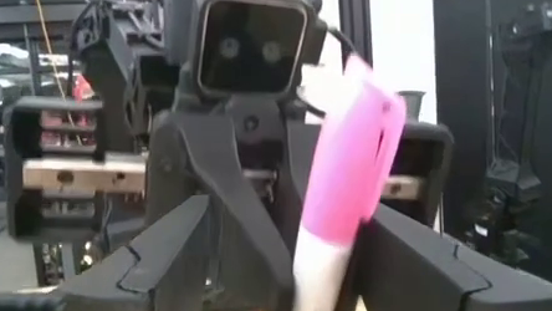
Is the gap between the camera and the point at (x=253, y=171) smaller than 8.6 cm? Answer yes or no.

no

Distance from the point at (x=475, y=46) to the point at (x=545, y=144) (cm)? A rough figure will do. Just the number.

70

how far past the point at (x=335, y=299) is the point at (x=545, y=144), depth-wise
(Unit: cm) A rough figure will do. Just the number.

210

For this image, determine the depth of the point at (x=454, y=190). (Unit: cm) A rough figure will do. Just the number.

279

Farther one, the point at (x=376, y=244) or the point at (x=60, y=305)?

point at (x=376, y=244)

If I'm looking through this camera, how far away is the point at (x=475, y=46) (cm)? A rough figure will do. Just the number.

249

